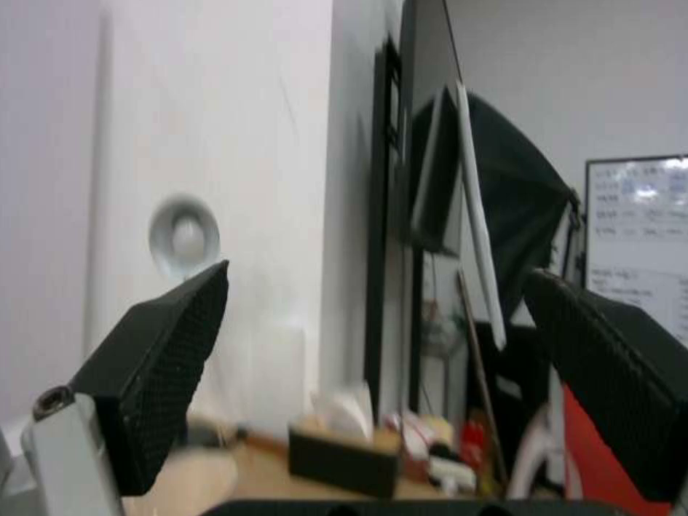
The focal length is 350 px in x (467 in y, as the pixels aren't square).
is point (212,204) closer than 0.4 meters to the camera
no

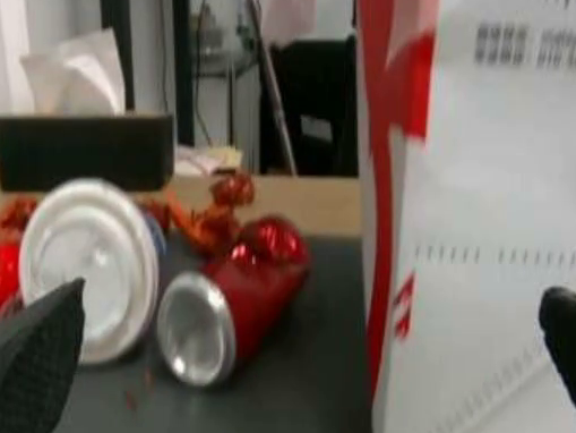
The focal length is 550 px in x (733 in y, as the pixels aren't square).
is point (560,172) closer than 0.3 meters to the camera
yes

